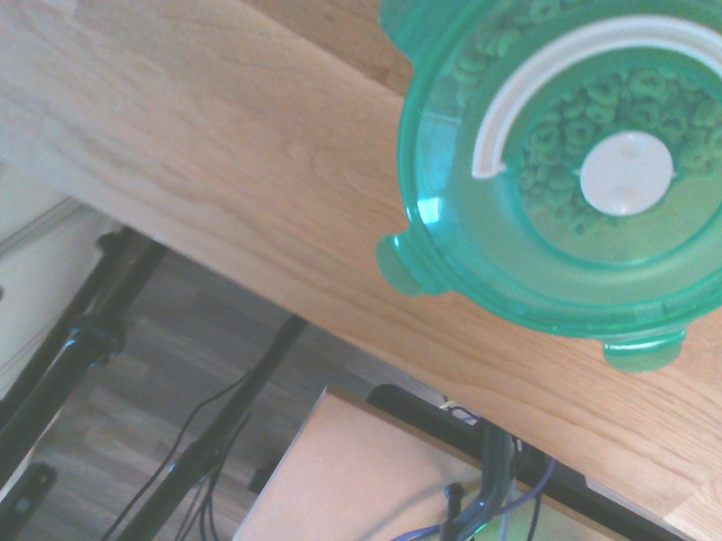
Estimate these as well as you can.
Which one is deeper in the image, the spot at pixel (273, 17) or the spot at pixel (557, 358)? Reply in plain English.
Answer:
Between the spot at pixel (557, 358) and the spot at pixel (273, 17), the object deeper in the scene is the spot at pixel (557, 358).
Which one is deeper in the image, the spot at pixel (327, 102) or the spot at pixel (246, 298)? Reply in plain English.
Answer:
Between the spot at pixel (246, 298) and the spot at pixel (327, 102), the object deeper in the scene is the spot at pixel (246, 298).
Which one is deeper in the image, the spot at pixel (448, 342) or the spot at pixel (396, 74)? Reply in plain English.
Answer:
Between the spot at pixel (396, 74) and the spot at pixel (448, 342), the object deeper in the scene is the spot at pixel (448, 342).
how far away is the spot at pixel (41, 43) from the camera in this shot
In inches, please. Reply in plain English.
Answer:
The spot at pixel (41, 43) appears at a camera distance of 14.6 in.
